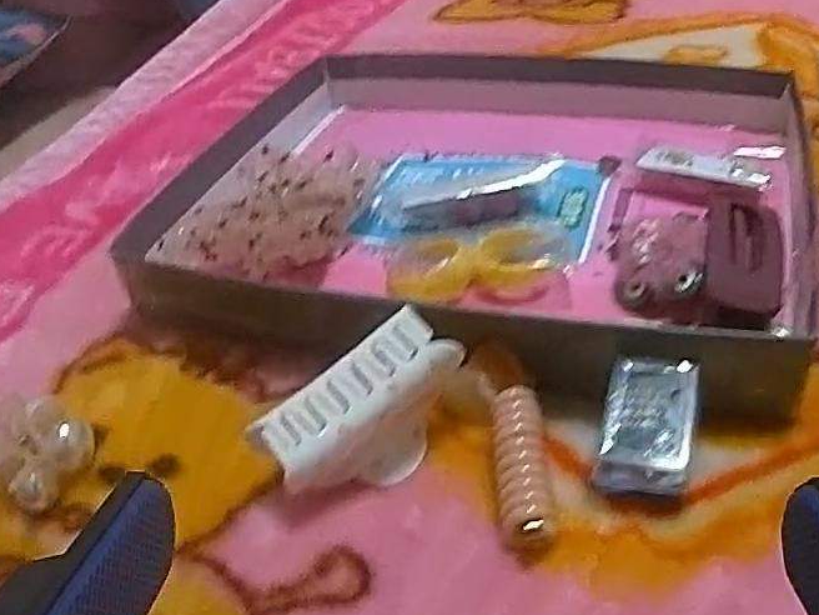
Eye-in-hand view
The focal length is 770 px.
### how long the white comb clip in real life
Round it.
7 cm

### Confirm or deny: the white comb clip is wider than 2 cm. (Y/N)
Y

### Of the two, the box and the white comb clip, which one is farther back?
The box

